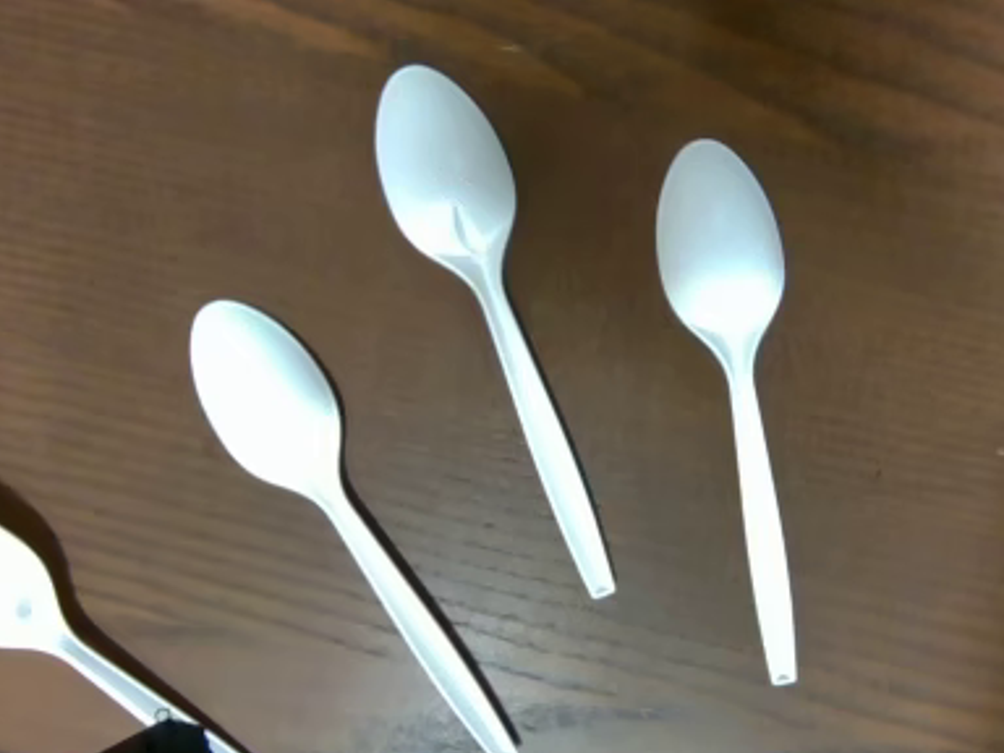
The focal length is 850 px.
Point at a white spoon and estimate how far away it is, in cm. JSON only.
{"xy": [715, 220], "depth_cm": 25.2}
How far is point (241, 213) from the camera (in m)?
0.254
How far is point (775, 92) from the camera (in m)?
0.253
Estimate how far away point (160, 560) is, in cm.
26.5
